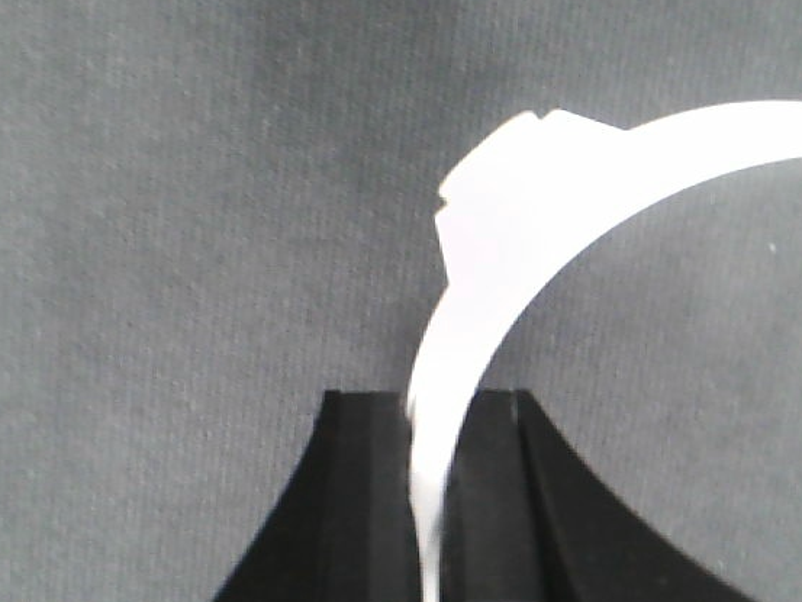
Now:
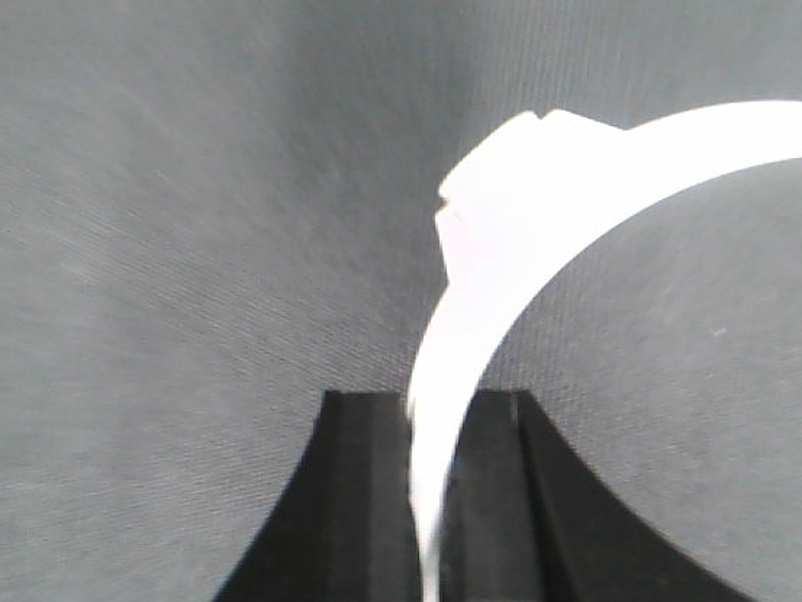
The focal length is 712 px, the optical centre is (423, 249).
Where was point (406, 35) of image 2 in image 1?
out of view
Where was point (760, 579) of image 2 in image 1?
out of view
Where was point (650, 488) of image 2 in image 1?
[684, 431]
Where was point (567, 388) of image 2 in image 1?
[590, 317]
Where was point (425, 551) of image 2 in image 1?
moved
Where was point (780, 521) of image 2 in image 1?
out of view
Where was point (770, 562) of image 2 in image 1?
out of view
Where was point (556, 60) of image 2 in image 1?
out of view
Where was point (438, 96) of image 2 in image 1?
out of view
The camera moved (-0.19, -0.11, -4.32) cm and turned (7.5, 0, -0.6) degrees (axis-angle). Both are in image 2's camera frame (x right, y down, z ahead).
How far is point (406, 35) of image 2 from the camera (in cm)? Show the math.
Match in image 1: out of view, so can't triangulate
Depth by eye: about 23.1 cm
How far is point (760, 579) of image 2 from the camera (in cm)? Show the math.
Match in image 1: out of view, so can't triangulate
Depth by eye: about 23.6 cm
